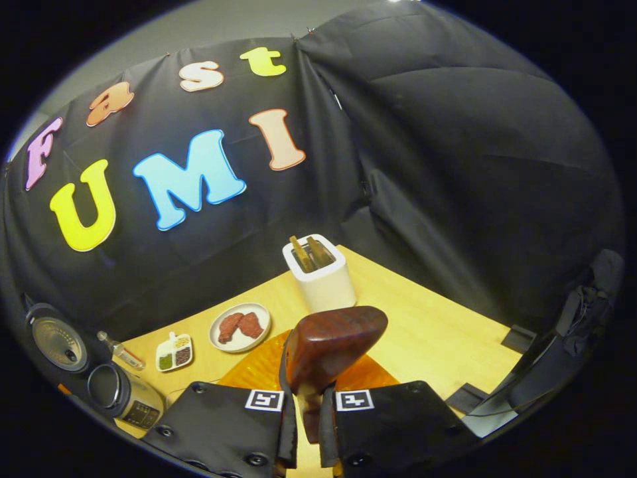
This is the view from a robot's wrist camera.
### Camera distance of the wooden spoon seen at x=330, y=348?
It's roughly 64 millimetres from the lens.

### Compared with point x=186, y=166, is point x=391, y=155 farther from the camera? Answer yes or no.
yes

### What's the spatial distance between the wooden spoon seen at x=330, y=348 and point x=384, y=159?
The distance is about 943 millimetres.

### Compared with point x=384, y=159, is point x=295, y=301 closer to the camera? Answer yes or no.
yes

### Less than 1200 millimetres between the lens and point x=245, y=107? Answer yes or no.
yes

### Between point x=391, y=155 and point x=392, y=326, what's the distance?
Somewhere around 751 millimetres.

